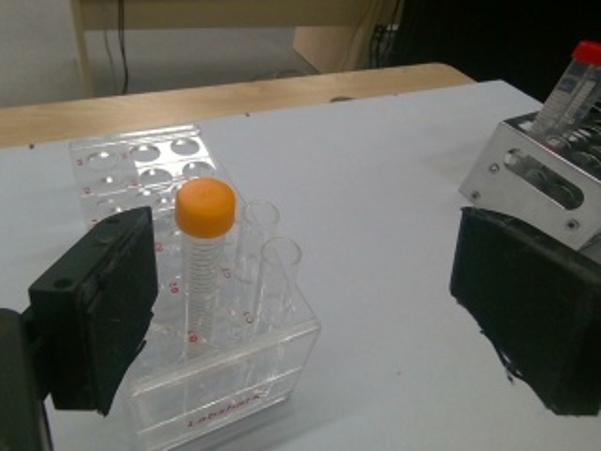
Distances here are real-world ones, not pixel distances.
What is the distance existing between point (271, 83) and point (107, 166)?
342mm

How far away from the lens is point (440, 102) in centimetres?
51.4

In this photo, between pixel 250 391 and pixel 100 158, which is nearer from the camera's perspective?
pixel 250 391

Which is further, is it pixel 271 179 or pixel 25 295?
pixel 271 179

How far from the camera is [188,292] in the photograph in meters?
0.17

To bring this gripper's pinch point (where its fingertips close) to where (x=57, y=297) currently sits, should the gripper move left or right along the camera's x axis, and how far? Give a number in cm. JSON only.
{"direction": "left", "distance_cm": 3.7}

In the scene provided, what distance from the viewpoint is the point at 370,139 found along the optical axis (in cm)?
42.1

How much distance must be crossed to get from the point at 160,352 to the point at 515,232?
4.87 inches

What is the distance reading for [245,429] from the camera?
0.20 meters

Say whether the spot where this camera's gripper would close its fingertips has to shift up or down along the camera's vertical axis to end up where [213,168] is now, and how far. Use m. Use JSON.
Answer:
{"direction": "up", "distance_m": 0.035}

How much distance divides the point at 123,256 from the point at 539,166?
1.104 ft

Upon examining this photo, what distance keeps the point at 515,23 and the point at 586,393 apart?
132.4cm

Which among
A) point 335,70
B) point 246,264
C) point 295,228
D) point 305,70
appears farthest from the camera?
point 305,70

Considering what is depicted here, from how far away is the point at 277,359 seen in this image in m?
0.17

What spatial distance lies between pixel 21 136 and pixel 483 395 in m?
0.42

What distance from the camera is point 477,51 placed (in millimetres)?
1256

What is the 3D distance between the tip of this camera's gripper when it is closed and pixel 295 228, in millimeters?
199

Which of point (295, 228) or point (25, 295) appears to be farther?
point (295, 228)

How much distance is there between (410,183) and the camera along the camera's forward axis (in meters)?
0.38

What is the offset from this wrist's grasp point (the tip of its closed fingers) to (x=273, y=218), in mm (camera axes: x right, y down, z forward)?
(-10, -5, 47)

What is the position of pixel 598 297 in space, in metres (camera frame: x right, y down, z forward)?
(0.046, 0.011, 0.068)

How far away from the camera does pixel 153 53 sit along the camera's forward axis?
6.525 feet

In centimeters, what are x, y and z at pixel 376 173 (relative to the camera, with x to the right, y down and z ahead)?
(6.9, -4.7, 38.2)

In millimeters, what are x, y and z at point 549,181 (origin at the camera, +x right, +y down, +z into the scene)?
(186, -33, 324)

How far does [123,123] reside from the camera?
398 mm

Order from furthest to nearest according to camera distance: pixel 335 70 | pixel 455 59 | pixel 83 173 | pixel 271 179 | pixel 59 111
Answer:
pixel 335 70 → pixel 455 59 → pixel 59 111 → pixel 271 179 → pixel 83 173

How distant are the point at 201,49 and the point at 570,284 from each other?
2329 millimetres
